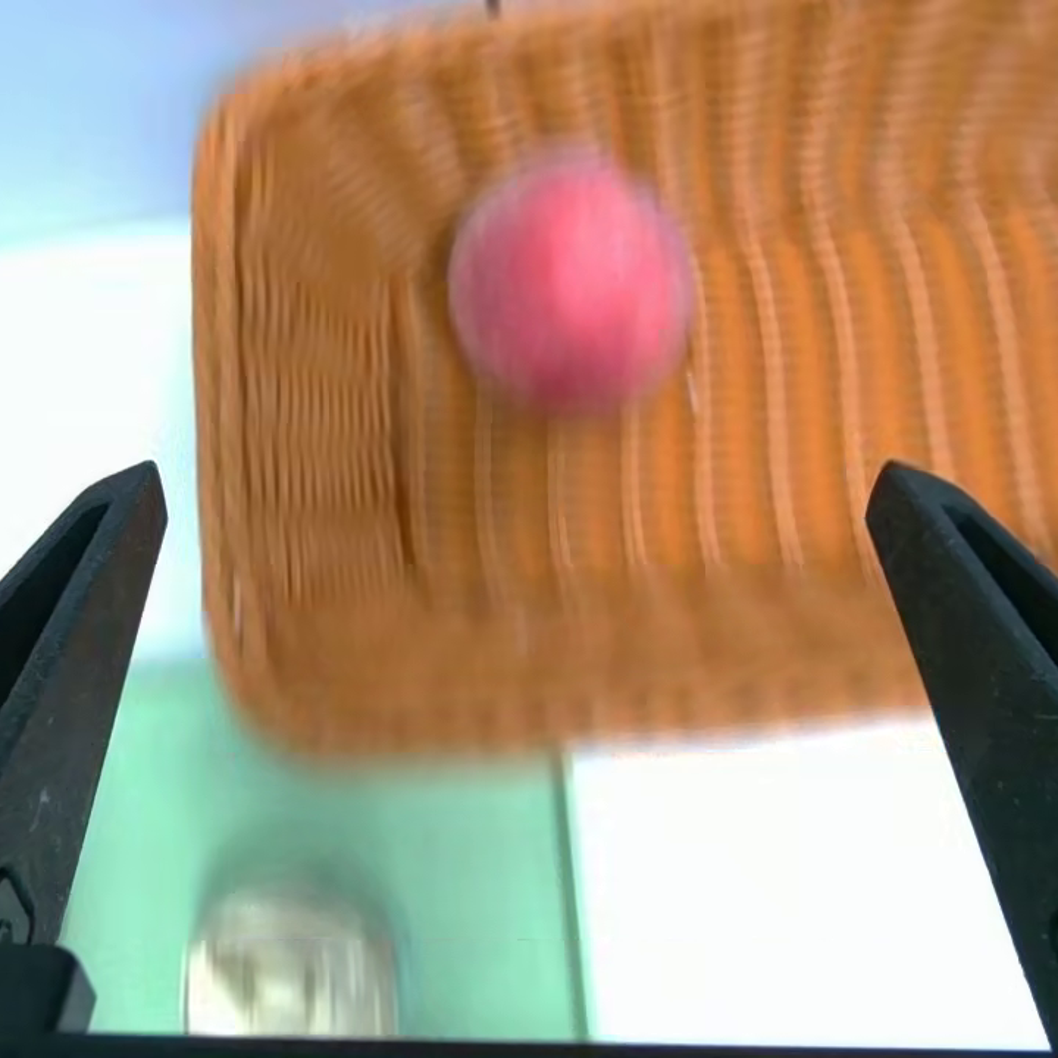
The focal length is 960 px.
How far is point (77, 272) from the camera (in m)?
0.372
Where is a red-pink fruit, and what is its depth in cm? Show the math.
Pixel: (572, 285)
Endpoints: (495, 186), (646, 395)
Size in pixels = √((646 − 495)² + (395 − 186)²) = 258 px
Actual size ≈ 7.2 cm
Depth = focal length × actual size / size in pixels = 960 × 7.2 / 258 = 26.8 cm
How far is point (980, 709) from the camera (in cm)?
9.3
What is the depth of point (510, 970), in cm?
30.2
